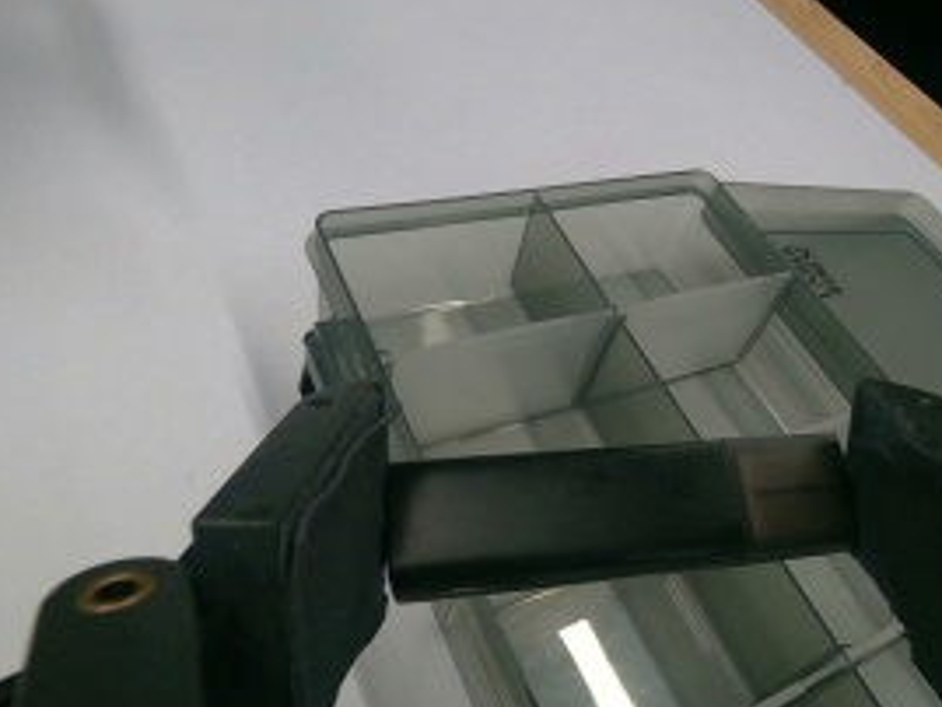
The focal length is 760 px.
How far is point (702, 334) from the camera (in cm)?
22.7
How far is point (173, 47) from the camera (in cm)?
28.9
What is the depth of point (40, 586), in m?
0.161
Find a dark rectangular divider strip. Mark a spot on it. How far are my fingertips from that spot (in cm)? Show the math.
Where the fingertips would meet: at (615, 425), depth ≈ 11.2 cm
Dark rectangular divider strip: at (611, 519), depth ≈ 8.4 cm
Ahead = object depth − fingertip depth = 8.4 − 11.2 = -2.8 cm
Right of the fingertips ≈ -0.3 cm
Down from the fingertips ≈ 0.9 cm
Total distance = √(ahead² + right² + down²) = √((-2.8)² + (-0.3)² + 0.9²) = 3.0 cm
